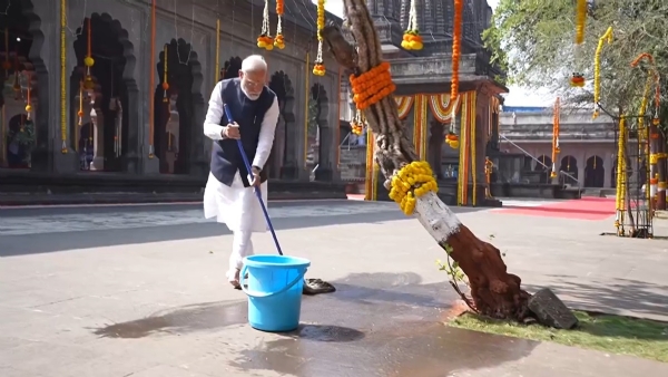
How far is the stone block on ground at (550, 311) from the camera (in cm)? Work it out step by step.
Opposite edges: (536, 292), (572, 328)
Physical size ≈ 34.0 cm
Size in pixels = √((572 − 536)² + (328 − 292)²) = 51 px
Focal length ≈ 630 px
Depth = focal length × physical size / size in pixels = 630 × 34.0 / 51 = 420.0 cm
